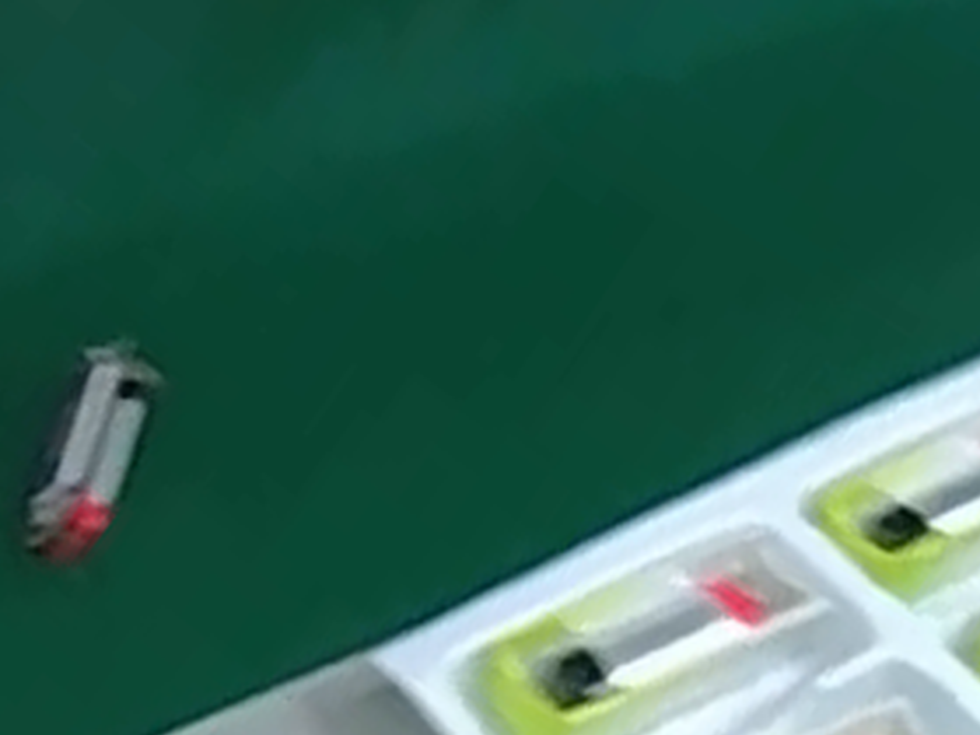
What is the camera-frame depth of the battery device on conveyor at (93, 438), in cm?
54.9
